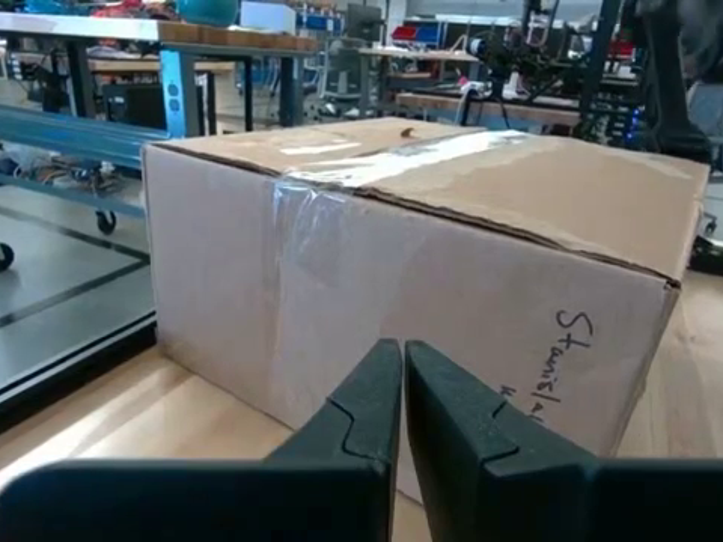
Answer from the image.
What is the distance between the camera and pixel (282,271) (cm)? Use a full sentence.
Pixel (282,271) sits 27.7 cm from the camera.
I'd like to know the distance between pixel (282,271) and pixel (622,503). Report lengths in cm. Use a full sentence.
The Euclidean distance from pixel (282,271) to pixel (622,503) measures 25.1 cm.
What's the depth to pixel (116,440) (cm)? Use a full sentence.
The z-distance from the camera to pixel (116,440) is 30.0 cm.
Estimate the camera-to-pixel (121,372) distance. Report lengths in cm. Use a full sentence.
The distance from the camera to pixel (121,372) is 36.1 cm.
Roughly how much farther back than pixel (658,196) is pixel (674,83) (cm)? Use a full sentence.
From the viewpoint, pixel (674,83) is farther than pixel (658,196) by approximately 35.3 cm.
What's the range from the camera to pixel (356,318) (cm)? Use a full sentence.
The estimated depth of pixel (356,318) from the camera is 25.6 cm.
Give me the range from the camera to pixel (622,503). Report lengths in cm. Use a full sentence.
The depth of pixel (622,503) is 3.5 cm.
